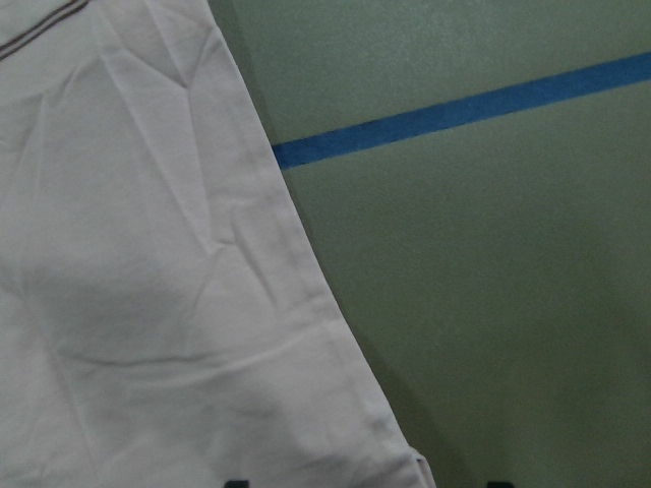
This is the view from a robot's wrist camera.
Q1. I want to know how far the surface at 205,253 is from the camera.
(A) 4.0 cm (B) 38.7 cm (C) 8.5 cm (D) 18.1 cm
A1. (D)

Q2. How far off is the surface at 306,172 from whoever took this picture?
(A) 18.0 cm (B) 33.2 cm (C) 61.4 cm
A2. (A)

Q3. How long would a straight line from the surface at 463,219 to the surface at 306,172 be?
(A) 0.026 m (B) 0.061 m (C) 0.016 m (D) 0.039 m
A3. (B)

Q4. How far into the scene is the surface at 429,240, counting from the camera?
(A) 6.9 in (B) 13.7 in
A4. (A)

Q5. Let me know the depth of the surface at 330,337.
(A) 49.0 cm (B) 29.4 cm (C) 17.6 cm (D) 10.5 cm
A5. (C)

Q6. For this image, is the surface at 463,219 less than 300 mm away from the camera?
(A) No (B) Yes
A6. (B)

